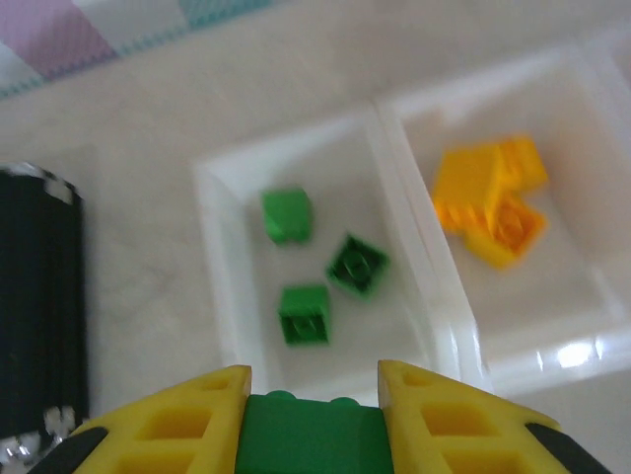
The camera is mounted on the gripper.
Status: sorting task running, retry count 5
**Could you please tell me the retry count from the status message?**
5

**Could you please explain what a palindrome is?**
A palindrome is a word or phrase that reads the same forwards and backwards, such as "level".

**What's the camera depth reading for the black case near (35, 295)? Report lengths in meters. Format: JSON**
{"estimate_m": 0.263}

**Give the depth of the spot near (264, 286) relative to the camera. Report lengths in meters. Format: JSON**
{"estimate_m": 0.296}

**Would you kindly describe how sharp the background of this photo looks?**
The background looks soft and somewhat blurred.

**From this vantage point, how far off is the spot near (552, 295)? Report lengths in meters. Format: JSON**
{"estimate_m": 0.257}

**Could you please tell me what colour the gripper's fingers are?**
Mostly yellow

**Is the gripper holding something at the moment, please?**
Yes, it is

